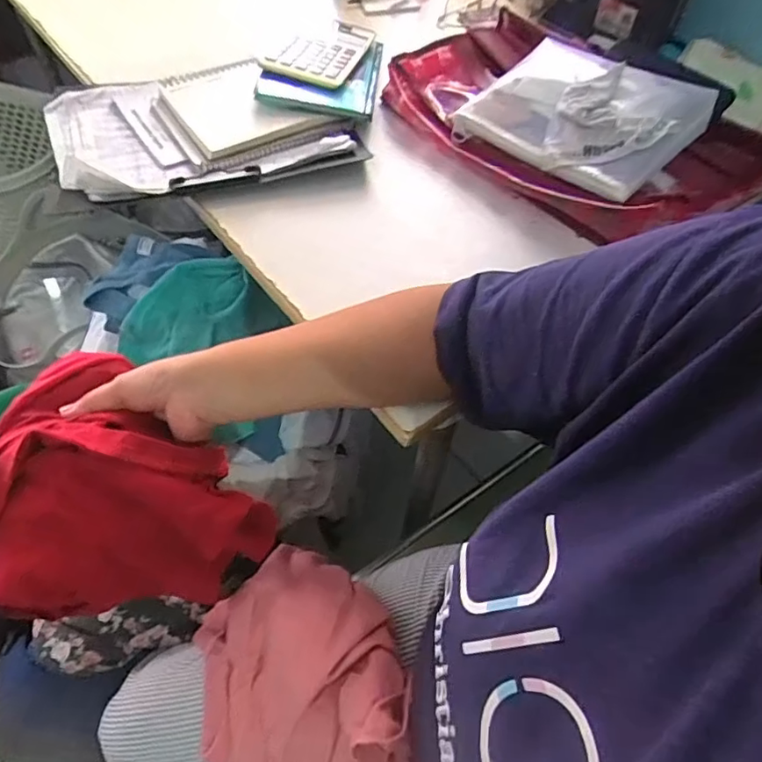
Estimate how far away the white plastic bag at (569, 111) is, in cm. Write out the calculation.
Opposite edges: (451, 124), (717, 92)
True size: about 29.0 cm
Apparent size = sqrt((717 - 451)^2 + (124 - 92)^2) = 268 px
Focal length: about 560 px
Depth = focal length * true size / apparent size = 560 * 29.0 / 268 = 60.6 cm
